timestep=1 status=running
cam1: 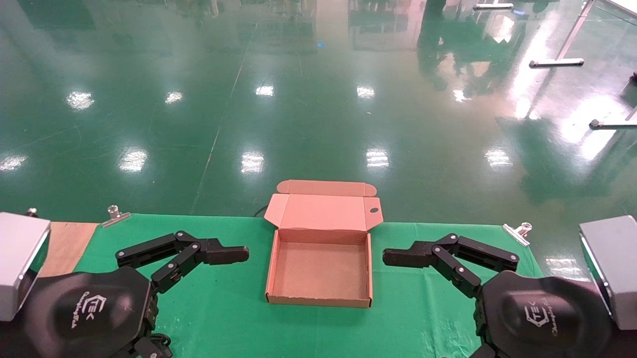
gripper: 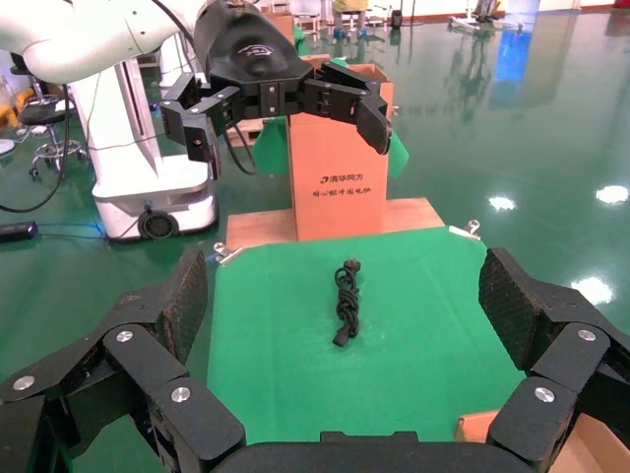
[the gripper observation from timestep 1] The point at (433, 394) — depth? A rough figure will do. 25 inches.
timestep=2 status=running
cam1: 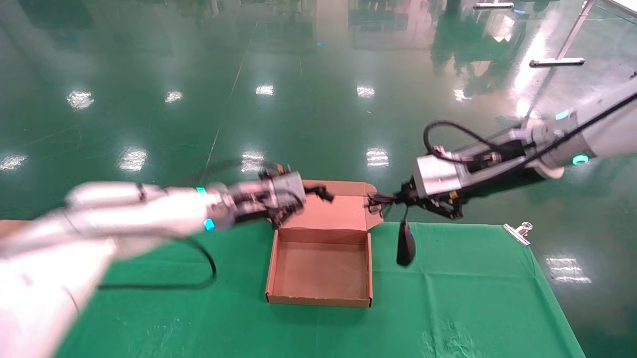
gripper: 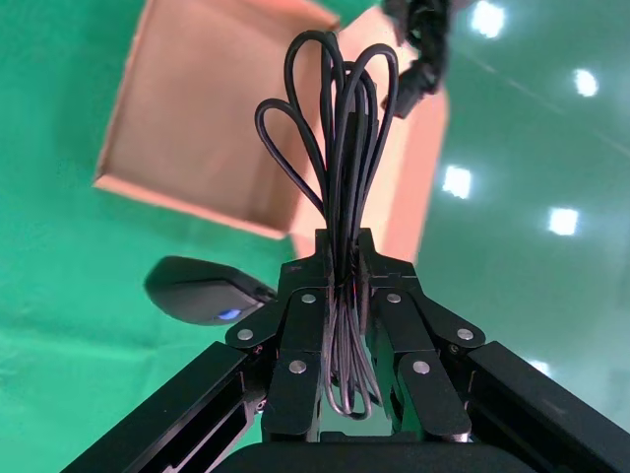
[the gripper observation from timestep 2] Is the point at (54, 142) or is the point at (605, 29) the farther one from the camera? The point at (605, 29).
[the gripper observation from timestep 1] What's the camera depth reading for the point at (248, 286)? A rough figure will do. 34 inches.
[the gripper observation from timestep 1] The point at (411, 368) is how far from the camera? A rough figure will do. 27 inches.
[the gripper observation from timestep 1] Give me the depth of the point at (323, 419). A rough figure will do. 24 inches.
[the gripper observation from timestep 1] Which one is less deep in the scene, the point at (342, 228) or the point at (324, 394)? The point at (324, 394).
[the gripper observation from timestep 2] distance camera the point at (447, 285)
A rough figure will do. 25 inches.
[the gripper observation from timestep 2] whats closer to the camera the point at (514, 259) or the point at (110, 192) The point at (110, 192).
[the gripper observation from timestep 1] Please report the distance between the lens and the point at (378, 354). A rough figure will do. 28 inches.
